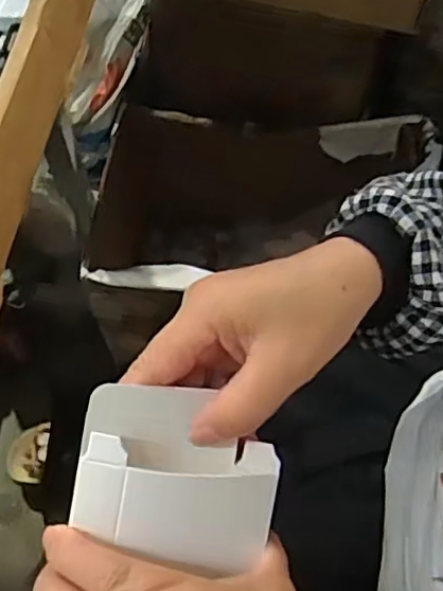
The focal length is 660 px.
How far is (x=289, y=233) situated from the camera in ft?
3.250

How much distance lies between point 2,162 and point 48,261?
28.94 inches

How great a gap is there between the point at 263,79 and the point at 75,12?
557 mm

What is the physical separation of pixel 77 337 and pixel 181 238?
0.252 m

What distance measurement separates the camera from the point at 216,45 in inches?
35.60

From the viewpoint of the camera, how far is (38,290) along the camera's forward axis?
1.086m

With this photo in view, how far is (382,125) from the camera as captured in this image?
0.903 metres

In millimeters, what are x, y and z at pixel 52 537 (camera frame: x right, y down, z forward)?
(-70, 100, 268)

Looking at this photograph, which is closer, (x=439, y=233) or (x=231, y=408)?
(x=231, y=408)

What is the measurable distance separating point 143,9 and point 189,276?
1.198ft

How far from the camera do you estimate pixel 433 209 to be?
0.342 metres

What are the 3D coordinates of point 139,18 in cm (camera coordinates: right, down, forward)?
(-11.0, -36.8, 87.3)

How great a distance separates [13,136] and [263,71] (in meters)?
0.642

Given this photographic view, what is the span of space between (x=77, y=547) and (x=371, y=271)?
0.563ft

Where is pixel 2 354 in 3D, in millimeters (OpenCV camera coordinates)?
(-368, 98, 1090)

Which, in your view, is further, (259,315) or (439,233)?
(439,233)

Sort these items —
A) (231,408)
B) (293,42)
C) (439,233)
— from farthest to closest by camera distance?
(293,42) → (439,233) → (231,408)

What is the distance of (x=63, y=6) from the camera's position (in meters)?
0.420

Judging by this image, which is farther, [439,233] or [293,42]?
[293,42]

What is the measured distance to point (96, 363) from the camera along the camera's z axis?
1.159 m

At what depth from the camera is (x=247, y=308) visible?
276 millimetres

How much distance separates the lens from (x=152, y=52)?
3.036ft

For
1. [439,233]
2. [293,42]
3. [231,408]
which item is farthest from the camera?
[293,42]
